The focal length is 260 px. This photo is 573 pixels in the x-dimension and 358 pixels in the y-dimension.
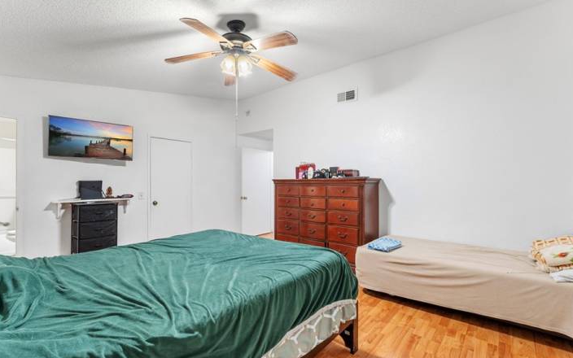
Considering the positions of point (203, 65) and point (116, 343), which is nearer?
point (116, 343)

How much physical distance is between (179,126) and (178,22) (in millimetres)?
2463

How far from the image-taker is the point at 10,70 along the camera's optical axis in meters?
3.33

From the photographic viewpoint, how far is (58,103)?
3780 millimetres

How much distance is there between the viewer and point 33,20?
245cm

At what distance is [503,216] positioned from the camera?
2.84 m

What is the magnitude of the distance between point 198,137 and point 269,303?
430cm

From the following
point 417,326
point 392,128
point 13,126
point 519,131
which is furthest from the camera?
point 13,126

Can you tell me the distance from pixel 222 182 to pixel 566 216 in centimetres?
490

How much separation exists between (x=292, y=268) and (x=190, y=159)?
3930 millimetres

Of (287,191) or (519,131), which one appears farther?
(287,191)

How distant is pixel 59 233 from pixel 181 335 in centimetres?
399

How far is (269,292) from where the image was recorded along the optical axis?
4.44 ft

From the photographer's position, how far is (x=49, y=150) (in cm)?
364

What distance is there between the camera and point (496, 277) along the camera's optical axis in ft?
7.25

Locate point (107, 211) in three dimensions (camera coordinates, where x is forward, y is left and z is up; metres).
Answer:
(3.82, 2.60, -0.48)

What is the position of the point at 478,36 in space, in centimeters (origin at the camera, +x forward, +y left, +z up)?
(301, -215, 160)

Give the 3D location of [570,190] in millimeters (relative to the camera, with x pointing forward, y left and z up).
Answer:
(2517, -2694, -113)

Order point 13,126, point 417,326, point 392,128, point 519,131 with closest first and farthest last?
point 417,326, point 519,131, point 392,128, point 13,126

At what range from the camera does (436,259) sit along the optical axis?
2.55m

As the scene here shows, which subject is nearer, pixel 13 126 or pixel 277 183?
pixel 277 183

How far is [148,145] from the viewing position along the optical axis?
4525mm

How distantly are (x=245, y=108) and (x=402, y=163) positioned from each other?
3330 millimetres
